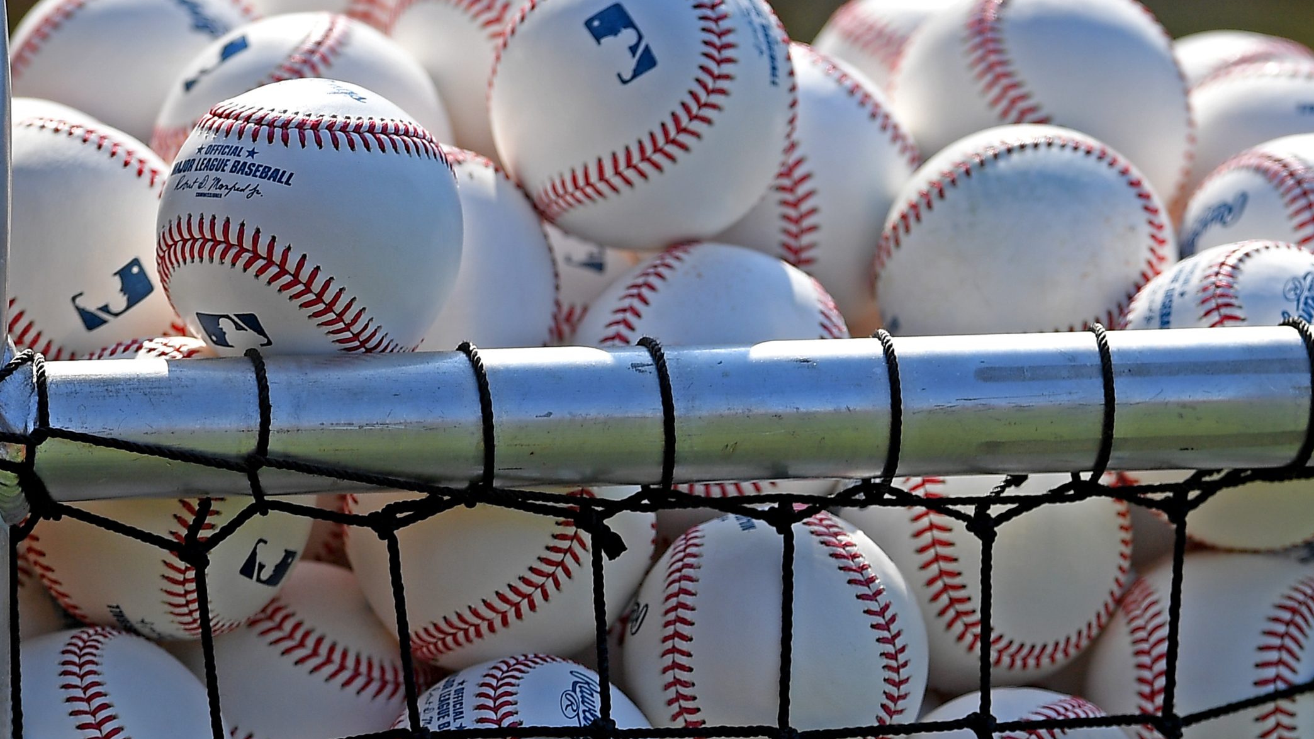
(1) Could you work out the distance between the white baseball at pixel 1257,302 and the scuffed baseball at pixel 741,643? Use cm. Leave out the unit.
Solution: 15.2
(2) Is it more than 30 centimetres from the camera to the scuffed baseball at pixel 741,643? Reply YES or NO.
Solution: YES
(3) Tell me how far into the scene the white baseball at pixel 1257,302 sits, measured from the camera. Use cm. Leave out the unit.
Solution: 62.9
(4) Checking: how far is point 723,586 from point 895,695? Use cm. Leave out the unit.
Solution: 4.9
